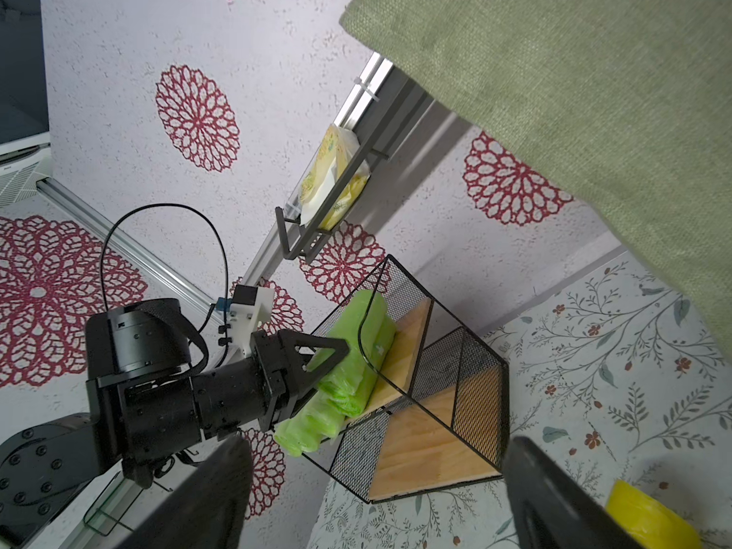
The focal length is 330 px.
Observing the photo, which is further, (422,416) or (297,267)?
(297,267)

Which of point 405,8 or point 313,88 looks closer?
point 405,8

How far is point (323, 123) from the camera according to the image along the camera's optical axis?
1.766ft

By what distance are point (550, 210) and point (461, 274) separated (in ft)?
0.602

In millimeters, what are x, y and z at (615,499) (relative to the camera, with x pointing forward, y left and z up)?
(247, -195, -163)

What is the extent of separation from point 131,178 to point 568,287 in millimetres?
902

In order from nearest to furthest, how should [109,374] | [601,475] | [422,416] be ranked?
1. [109,374]
2. [601,475]
3. [422,416]

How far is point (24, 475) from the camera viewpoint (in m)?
0.233

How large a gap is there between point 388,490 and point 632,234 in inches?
20.10

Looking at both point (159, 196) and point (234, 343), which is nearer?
point (234, 343)

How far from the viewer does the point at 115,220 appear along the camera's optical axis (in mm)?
838

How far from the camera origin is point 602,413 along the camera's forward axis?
340 millimetres

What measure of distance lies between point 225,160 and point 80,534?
25.55 inches

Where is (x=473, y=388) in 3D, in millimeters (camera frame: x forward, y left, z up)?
(525, -176, -173)

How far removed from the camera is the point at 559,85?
187mm

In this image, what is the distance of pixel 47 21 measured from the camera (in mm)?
591

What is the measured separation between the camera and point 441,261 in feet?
2.034

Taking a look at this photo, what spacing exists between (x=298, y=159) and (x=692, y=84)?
52.4 cm

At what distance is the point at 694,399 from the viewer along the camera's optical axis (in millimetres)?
280

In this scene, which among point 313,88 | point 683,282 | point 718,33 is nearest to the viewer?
point 718,33

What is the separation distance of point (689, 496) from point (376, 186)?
50.8cm

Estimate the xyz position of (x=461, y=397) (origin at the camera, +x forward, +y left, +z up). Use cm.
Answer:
(53.5, -16.0, -19.0)

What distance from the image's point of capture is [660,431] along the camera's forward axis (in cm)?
28.8
